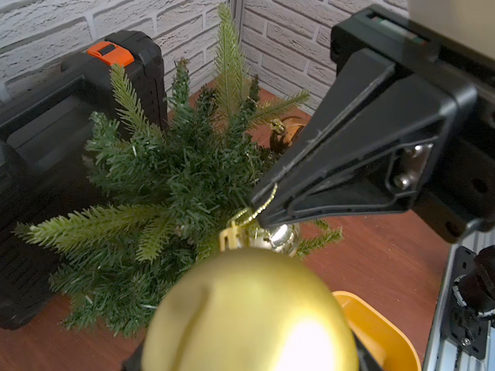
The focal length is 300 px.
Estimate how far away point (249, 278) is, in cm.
7.4
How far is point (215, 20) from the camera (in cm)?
82.2
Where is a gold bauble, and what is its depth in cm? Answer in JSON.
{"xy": [251, 357], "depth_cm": 6.4}
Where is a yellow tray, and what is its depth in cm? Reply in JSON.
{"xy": [383, 339], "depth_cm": 48.0}
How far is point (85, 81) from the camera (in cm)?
37.1
